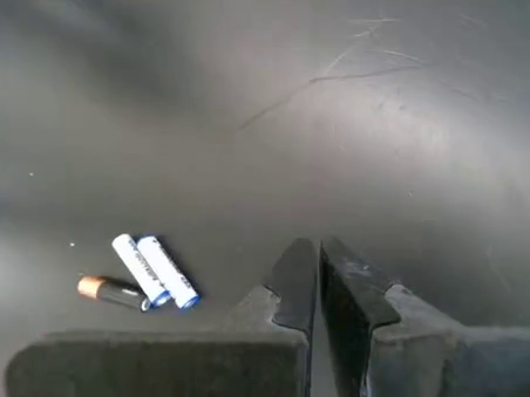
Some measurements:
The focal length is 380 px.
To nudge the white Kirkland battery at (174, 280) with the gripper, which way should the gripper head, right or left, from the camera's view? left
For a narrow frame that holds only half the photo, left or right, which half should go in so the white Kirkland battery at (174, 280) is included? left
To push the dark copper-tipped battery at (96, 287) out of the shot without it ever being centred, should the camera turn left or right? right
